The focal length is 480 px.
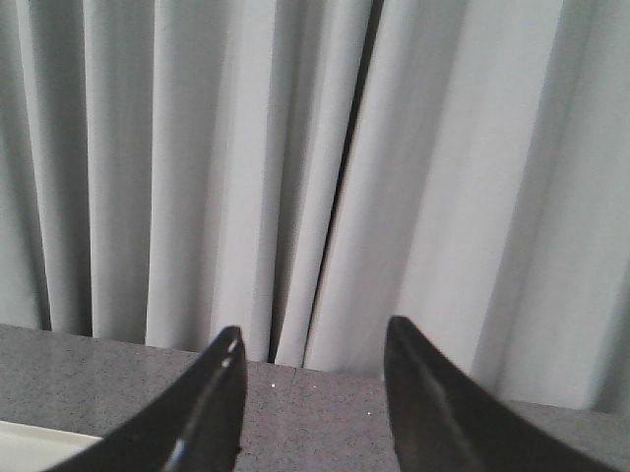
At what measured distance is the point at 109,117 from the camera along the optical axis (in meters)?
0.65

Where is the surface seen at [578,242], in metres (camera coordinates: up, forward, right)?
(-0.024, 0.648, 0.353)

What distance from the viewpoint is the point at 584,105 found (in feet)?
2.00

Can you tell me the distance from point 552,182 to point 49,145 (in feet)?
2.21

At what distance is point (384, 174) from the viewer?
0.63 metres

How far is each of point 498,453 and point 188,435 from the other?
4.2cm

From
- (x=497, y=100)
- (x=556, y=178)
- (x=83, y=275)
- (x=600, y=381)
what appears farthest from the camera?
(x=83, y=275)

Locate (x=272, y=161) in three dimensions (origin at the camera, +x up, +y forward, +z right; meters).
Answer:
(0.081, 0.626, -0.051)

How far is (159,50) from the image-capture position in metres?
0.59

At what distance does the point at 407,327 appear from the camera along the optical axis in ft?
0.35

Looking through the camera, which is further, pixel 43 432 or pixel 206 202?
pixel 206 202

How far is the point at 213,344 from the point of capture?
0.10 m

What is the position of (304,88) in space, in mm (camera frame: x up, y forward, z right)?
(176, 629, -9)

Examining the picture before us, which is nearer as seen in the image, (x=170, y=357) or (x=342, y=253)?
(x=342, y=253)

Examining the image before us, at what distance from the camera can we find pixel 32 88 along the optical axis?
63.1 cm

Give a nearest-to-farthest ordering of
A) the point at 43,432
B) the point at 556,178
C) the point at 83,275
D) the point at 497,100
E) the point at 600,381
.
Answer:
the point at 43,432
the point at 497,100
the point at 556,178
the point at 600,381
the point at 83,275

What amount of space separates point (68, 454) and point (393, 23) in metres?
0.59

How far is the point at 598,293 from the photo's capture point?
650 millimetres

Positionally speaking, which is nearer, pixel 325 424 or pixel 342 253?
pixel 325 424

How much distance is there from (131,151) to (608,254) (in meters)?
0.65

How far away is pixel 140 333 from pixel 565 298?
0.63 meters

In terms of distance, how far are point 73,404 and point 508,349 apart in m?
0.59

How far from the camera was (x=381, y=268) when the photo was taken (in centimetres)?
68.6
